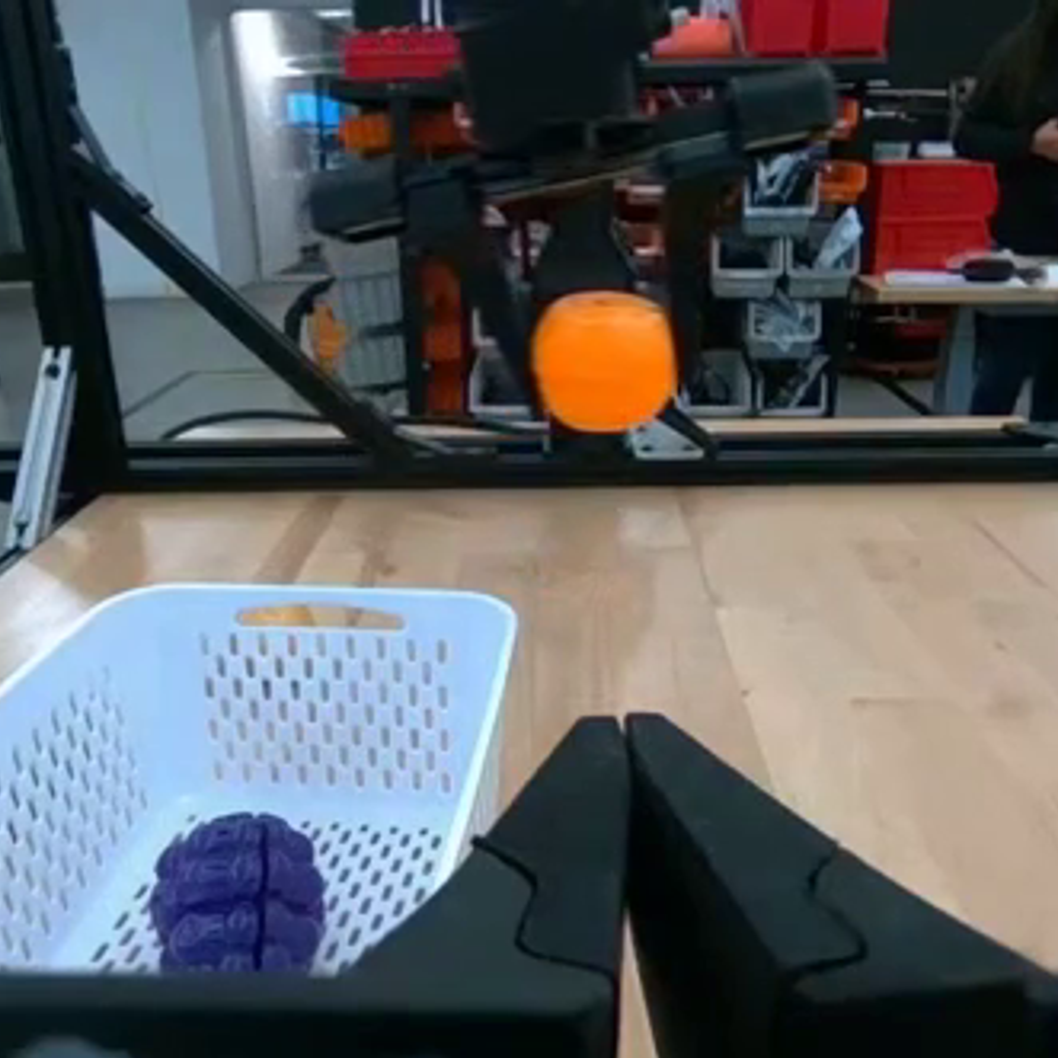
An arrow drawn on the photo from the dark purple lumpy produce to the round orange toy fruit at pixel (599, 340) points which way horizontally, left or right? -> right
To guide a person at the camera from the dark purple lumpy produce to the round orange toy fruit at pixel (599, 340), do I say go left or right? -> right
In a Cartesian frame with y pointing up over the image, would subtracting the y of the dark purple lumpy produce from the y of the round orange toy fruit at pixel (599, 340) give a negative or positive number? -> positive
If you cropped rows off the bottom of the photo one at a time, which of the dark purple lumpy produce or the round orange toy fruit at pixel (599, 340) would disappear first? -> the dark purple lumpy produce
